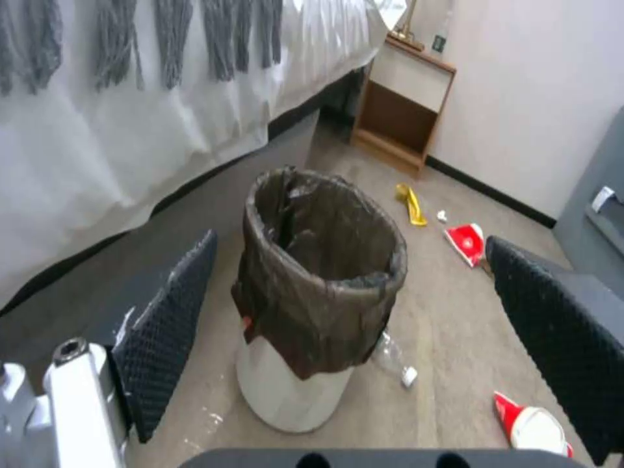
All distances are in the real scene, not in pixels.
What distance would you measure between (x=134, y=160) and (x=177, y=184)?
10.0 centimetres

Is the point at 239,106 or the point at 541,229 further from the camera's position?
the point at 541,229

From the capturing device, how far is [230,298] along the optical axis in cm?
66.1

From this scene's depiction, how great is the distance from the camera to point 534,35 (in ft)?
5.006

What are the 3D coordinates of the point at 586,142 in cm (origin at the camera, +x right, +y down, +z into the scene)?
(139.4, -35.5, 160.3)

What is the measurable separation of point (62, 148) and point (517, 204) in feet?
6.773

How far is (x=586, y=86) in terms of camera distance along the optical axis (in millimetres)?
1529

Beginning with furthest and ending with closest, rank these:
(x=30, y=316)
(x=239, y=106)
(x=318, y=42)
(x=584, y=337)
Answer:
(x=318, y=42) → (x=239, y=106) → (x=30, y=316) → (x=584, y=337)

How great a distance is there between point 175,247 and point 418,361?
0.561 meters

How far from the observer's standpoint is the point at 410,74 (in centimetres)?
145.1

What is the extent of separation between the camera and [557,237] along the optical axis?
1.703 meters

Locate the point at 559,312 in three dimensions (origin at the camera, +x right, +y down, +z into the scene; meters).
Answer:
(0.067, 0.016, 0.086)

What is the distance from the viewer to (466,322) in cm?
90.0

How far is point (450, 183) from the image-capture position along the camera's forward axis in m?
1.766

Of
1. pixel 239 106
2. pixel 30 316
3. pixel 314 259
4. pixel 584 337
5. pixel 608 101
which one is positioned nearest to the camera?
pixel 584 337

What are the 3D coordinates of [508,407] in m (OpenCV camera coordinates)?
(0.421, 0.276, 0.677)

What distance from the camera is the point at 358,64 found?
1238 millimetres

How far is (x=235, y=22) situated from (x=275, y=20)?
0.123 m

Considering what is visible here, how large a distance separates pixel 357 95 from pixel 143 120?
1.571 metres

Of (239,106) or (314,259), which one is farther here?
(314,259)

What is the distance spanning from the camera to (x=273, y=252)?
381mm

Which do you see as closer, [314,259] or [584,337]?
[584,337]

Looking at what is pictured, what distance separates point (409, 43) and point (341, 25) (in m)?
0.641
